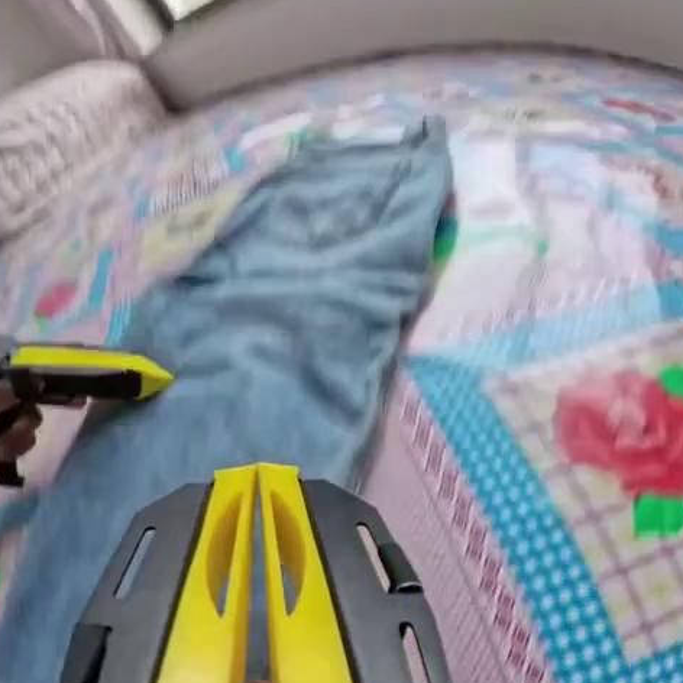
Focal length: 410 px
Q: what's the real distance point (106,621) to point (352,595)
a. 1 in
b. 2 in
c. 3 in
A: b
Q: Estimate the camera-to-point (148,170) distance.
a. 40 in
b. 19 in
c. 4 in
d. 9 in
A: a
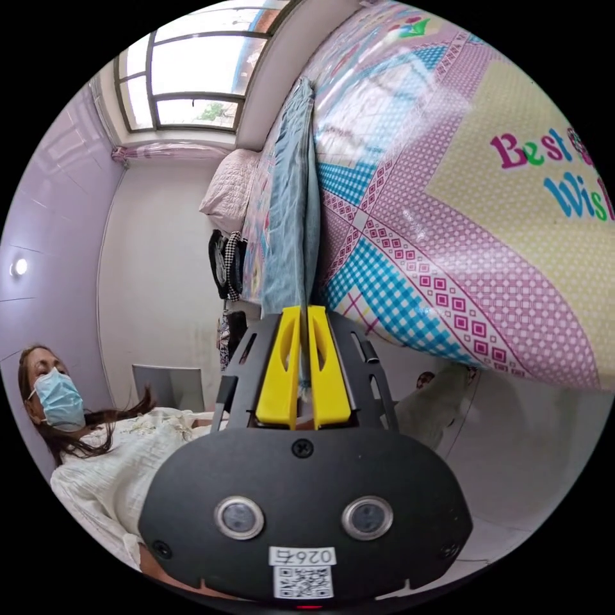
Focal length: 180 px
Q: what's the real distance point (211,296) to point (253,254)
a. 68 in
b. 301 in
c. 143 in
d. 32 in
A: a
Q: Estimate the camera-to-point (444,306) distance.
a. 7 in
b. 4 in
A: b
